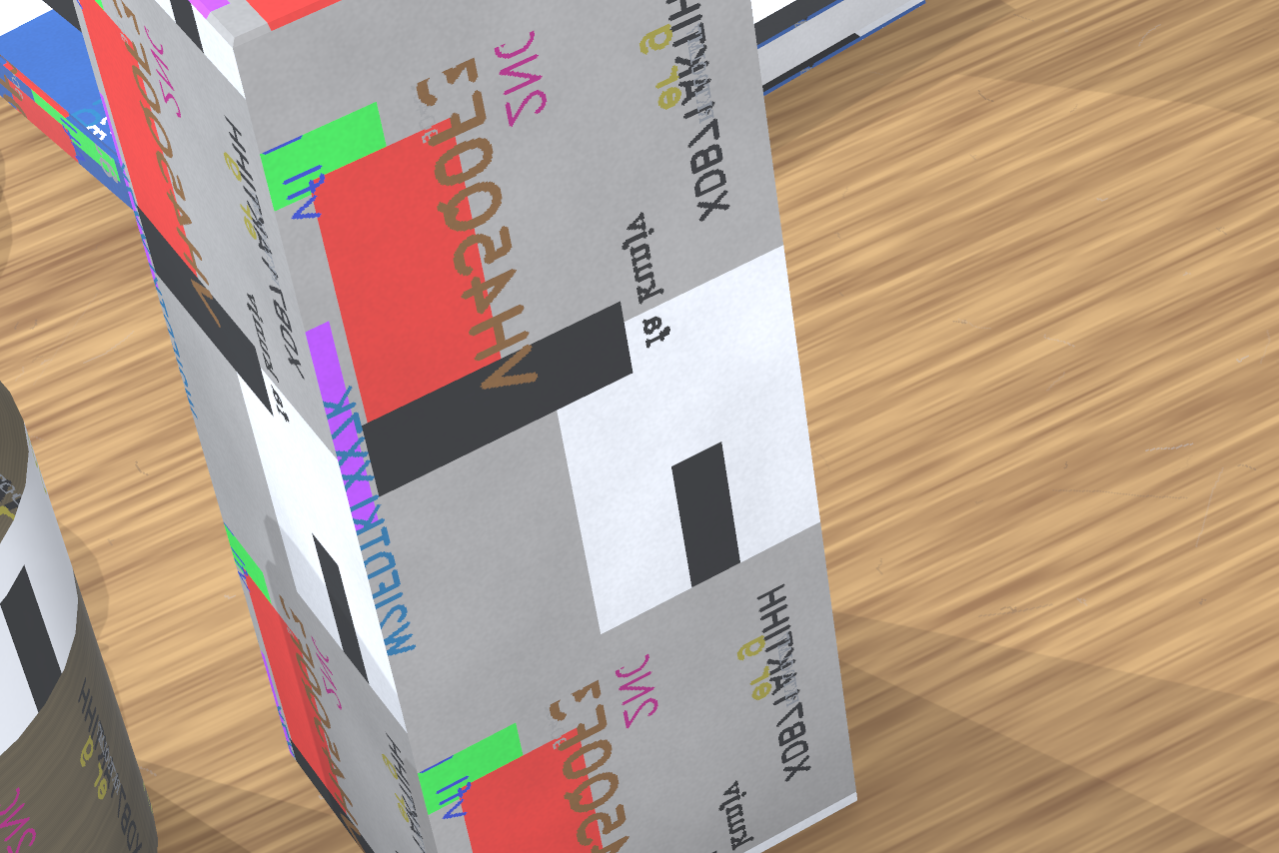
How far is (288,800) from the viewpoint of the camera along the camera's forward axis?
0.613 meters

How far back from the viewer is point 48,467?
0.685 meters

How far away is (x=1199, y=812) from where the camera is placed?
58.5cm

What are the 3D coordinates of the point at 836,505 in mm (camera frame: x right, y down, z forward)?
(36, 14, 649)

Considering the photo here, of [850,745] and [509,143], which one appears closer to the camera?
[509,143]

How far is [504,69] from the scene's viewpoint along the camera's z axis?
47.0 centimetres

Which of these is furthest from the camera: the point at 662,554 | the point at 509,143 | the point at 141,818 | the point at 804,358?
the point at 804,358

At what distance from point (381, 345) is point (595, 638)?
0.075m

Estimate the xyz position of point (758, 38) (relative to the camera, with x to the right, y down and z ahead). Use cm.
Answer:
(2.5, -8.0, 73.6)

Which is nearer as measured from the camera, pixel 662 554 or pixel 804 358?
pixel 662 554

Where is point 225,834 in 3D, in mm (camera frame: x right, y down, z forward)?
(-71, 70, 609)

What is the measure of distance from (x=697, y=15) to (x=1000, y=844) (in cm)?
16.9

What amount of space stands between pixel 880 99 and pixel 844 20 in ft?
0.075

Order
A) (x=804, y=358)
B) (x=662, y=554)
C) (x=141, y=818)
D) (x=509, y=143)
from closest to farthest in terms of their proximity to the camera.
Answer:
(x=509, y=143), (x=662, y=554), (x=141, y=818), (x=804, y=358)

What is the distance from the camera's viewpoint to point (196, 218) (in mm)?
504

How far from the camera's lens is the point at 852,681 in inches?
24.26

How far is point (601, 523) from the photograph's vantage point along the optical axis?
0.527 m

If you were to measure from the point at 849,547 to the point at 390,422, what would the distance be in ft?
0.542

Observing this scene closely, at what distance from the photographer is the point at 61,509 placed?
676 millimetres

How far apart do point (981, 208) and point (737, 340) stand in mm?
196

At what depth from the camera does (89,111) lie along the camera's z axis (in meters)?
0.747

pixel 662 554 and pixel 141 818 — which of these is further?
pixel 141 818

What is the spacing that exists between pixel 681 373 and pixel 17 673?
0.111 meters
